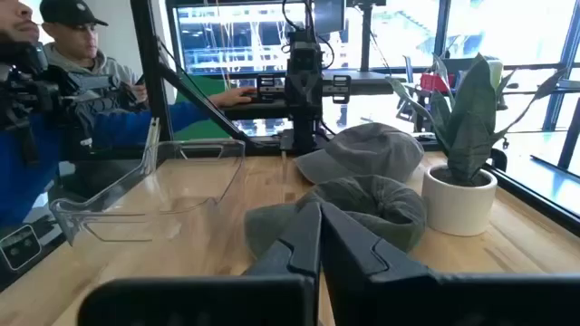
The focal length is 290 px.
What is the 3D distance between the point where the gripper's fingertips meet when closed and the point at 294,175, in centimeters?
52.5

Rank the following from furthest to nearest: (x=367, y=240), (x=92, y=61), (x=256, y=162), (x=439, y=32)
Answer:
(x=439, y=32)
(x=92, y=61)
(x=256, y=162)
(x=367, y=240)

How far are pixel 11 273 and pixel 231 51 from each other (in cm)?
321.0

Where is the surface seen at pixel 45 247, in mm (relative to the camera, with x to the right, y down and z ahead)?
(-335, 114, 391)

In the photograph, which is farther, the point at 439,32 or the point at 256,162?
the point at 439,32

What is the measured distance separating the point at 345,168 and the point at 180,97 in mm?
485

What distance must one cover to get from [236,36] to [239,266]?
3.234 m

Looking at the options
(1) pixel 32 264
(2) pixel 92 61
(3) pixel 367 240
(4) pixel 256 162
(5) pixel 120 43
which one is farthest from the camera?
(5) pixel 120 43

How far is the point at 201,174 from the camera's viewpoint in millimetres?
653

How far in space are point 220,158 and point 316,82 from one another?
0.331 meters

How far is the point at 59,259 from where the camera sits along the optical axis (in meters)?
0.384

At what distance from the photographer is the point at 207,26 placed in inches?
123.44

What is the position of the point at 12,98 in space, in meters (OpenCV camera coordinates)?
(-0.573, -0.132, 0.589)

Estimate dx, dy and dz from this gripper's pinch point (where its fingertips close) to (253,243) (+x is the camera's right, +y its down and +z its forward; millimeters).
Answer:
(-65, 86, 274)

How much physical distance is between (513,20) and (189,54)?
3.360 meters

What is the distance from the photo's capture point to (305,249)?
0.069 metres

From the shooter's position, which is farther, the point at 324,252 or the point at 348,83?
the point at 348,83

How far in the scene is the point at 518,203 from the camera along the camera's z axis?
48.3cm

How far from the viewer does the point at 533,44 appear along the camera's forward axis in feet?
9.668

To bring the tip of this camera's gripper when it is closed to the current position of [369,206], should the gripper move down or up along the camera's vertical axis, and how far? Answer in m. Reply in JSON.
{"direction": "down", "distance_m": 0.045}

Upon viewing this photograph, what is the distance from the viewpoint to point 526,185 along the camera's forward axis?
0.507m

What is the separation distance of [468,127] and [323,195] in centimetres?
20.9

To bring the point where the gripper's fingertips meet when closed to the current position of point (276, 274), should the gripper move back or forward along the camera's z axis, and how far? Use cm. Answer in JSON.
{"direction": "back", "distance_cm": 5.1}

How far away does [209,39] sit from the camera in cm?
318.3

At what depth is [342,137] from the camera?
0.657m

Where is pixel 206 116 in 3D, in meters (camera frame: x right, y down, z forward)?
(-0.236, -0.126, 0.782)

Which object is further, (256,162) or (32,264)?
(256,162)
